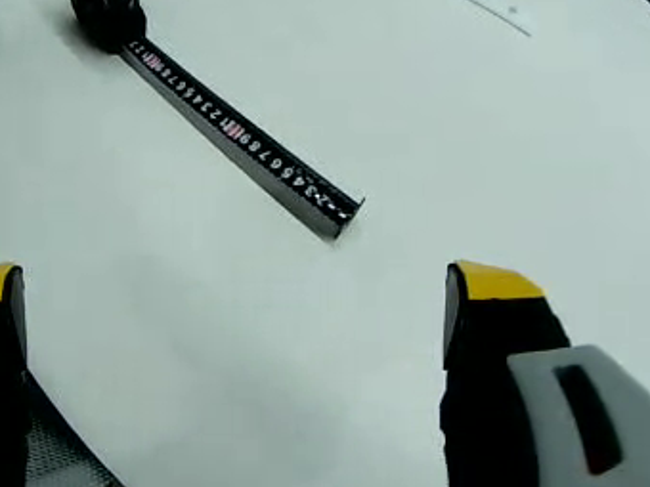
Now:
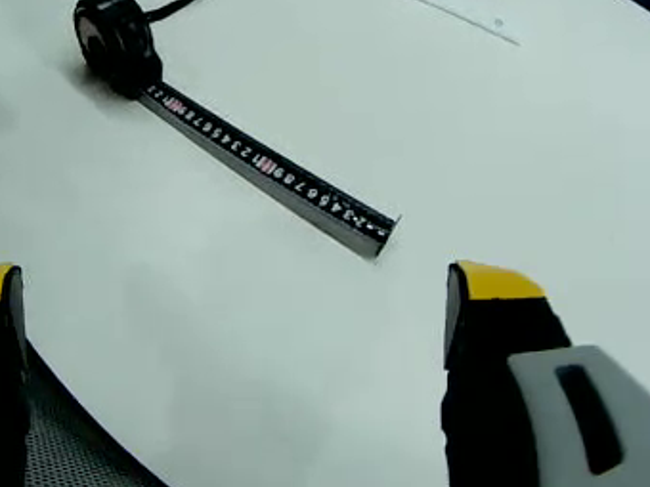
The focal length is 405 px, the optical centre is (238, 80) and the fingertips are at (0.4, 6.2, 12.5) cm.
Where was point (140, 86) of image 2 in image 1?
[122, 41]
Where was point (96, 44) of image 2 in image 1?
out of view
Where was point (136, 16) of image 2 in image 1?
out of view
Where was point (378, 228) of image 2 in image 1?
[340, 209]
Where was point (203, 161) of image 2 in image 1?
[174, 121]
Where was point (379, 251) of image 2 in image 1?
[339, 233]
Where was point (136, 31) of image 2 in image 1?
out of view
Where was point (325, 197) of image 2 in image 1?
[289, 169]
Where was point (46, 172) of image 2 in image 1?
[21, 120]
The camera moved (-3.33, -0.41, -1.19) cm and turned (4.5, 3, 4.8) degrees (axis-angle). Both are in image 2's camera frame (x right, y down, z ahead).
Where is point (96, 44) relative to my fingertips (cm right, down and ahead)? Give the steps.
Match in image 1: out of view, so can't triangulate
Estimated depth ≈ 34.3 cm
Right of the camera ≈ -12.6 cm
Down from the camera ≈ -3.1 cm
From the fingertips = (right, down, depth) - fingertips = (-12.6, -3.1, 34.3) - (0.4, 6.2, 12.5) = (-13.0, -9.3, 21.8) cm
Between the fingers? no
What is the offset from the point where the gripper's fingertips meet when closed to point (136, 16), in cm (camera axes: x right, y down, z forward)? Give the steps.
Match in image 1: out of view, so can't triangulate
Estimated depth ≈ 33.3 cm
Right of the camera ≈ -8.6 cm
Down from the camera ≈ -5.4 cm
From the fingertips = (right, down, depth) - fingertips = (-8.6, -5.4, 33.3) - (0.4, 6.2, 12.5) = (-9.0, -11.6, 20.8) cm
Between the fingers? no
